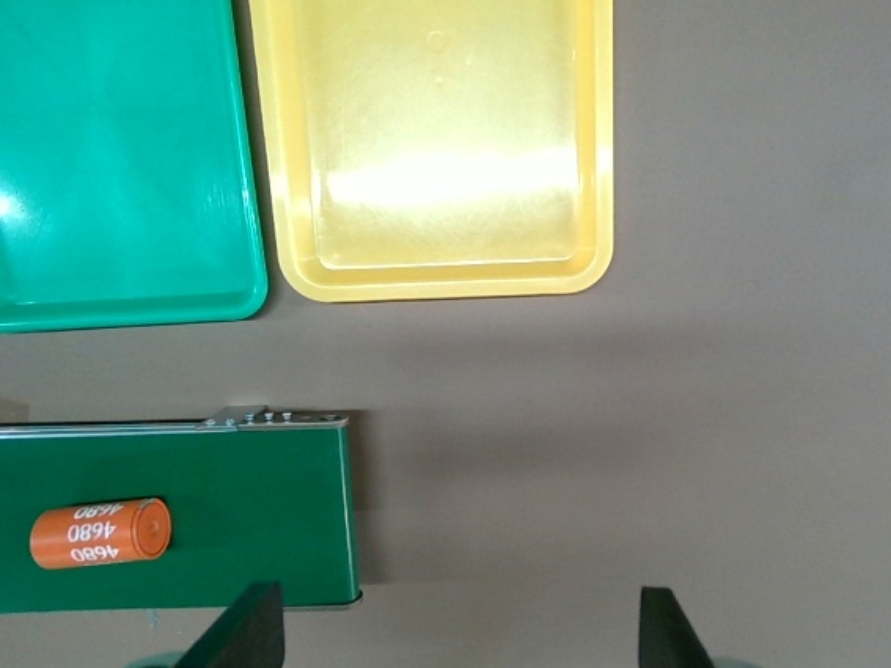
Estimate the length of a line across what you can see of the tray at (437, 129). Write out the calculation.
Real size ≈ 26.5 cm
Edge pixels: (267, 150), (610, 150)
Apparent size = 610 - 267 = 343 px
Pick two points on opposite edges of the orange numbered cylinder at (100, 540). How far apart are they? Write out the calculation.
Real size ≈ 4.4 cm
Edge pixels: (97, 505), (103, 563)
Apparent size = √((103 - 97)² + (563 - 505)²) = 58 px
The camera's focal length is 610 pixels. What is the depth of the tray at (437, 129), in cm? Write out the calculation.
Depth = focal length · real size / apparent size = 610 · 26.5 / 343 = 47.1 cm
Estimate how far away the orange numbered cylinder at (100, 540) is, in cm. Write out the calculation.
Depth = focal length · real size / apparent size = 610 · 4.4 / 58 = 46.3 cm
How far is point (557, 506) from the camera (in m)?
0.552
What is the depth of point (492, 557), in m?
0.562
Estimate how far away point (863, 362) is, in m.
0.528
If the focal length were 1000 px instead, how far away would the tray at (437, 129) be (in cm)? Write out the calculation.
Depth = focal length · real size / apparent size = 1000 · 26.5 / 343 = 77.3 cm
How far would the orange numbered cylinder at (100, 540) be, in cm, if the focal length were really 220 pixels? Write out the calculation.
Depth = focal length · real size / apparent size = 220 · 4.4 / 58 = 16.7 cm
